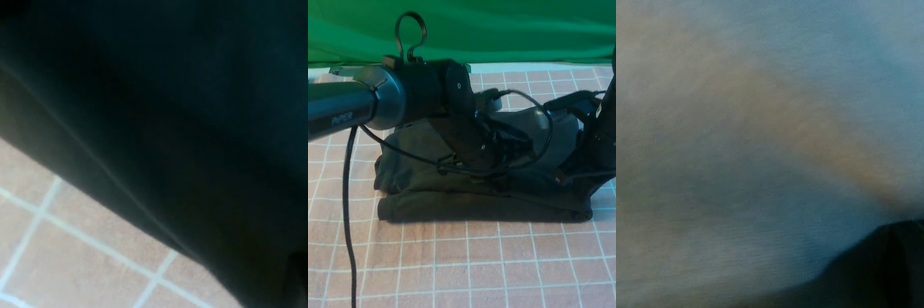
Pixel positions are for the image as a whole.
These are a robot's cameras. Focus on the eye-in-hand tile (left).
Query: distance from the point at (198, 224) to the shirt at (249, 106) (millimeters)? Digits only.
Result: 41
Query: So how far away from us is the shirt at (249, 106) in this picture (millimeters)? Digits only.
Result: 131
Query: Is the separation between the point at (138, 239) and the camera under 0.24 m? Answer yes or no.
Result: Yes.
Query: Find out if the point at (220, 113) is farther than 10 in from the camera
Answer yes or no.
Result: No.
